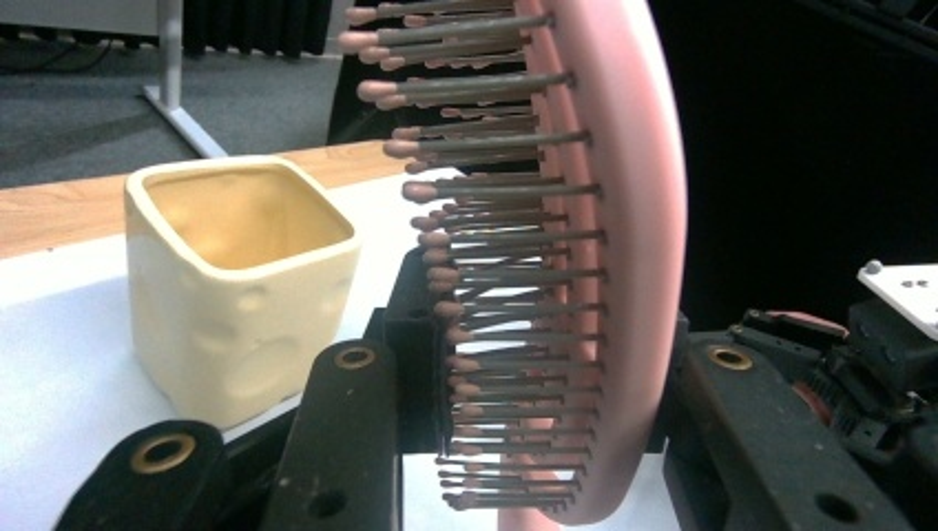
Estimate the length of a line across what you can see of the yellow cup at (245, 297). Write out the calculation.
True span ≈ 10.2 cm
Edge pixels: (131, 306), (350, 290)
Apparent span = √((350 - 131)² + (306 - 290)²) = 220 px
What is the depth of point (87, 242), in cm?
30.4
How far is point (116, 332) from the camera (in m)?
0.264
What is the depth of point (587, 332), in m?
0.071
